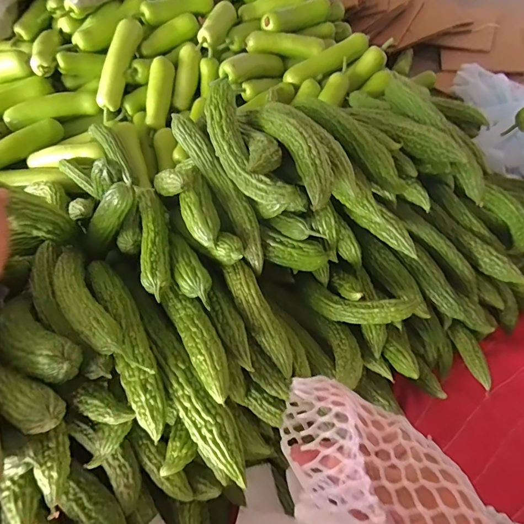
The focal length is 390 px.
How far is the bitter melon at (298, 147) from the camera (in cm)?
57.0
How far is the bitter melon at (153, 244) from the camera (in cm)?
57.4
